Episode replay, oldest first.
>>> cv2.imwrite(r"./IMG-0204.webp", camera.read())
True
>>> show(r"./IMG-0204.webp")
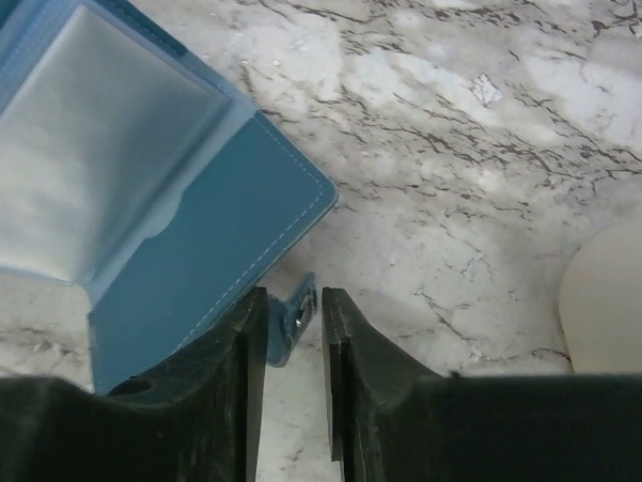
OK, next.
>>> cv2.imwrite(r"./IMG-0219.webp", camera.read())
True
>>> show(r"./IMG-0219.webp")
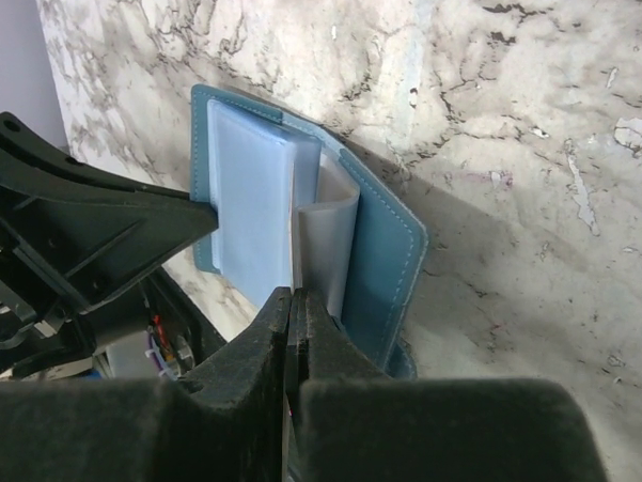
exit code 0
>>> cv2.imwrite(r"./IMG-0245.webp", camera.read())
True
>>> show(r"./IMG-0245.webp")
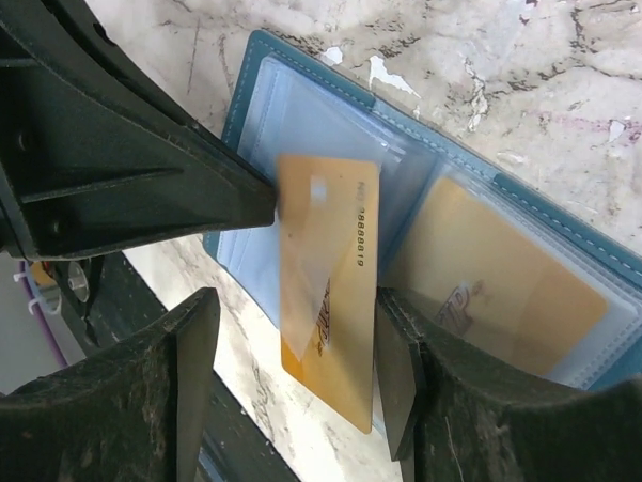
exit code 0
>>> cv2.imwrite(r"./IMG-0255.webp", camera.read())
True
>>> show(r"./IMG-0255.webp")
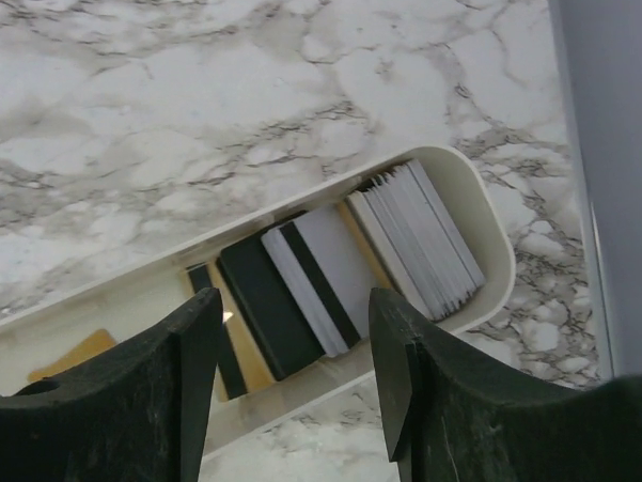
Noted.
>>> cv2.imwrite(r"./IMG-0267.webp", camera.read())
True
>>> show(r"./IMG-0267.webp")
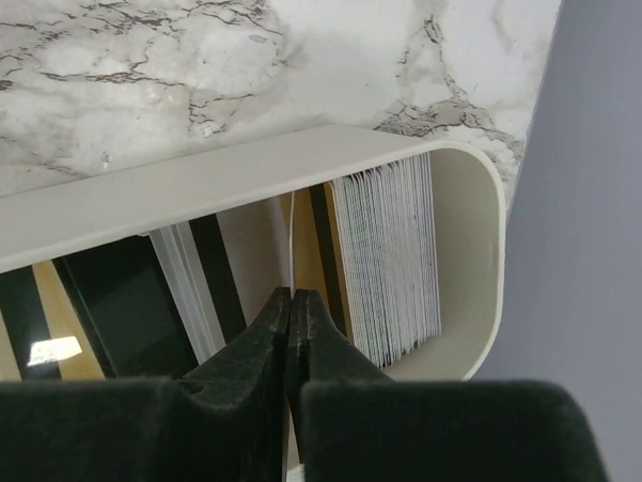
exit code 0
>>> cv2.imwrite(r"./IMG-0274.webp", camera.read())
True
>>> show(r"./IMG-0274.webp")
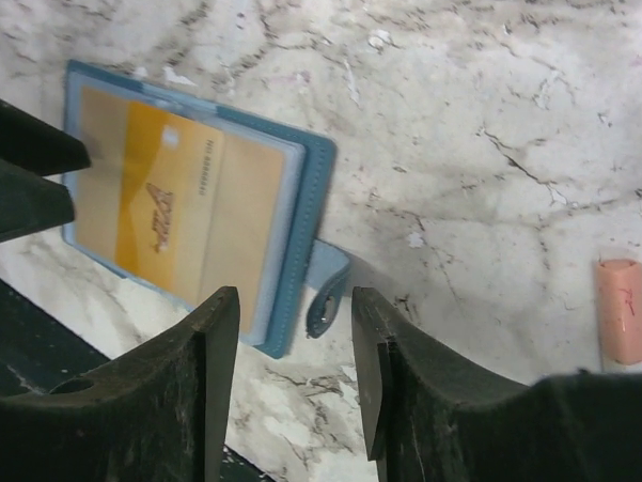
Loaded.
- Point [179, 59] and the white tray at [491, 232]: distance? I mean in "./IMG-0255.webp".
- About 0.228m.
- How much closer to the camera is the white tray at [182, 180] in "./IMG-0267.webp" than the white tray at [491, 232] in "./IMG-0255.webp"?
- 0.106m.
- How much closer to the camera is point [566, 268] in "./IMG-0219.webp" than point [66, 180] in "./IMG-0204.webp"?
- 0.024m.
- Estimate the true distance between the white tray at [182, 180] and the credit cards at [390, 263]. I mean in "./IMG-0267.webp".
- About 0.089m.
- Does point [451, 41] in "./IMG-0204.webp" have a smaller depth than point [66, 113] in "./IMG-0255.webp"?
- Yes.
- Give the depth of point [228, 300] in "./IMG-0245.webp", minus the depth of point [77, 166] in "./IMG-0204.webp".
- 0.081m.
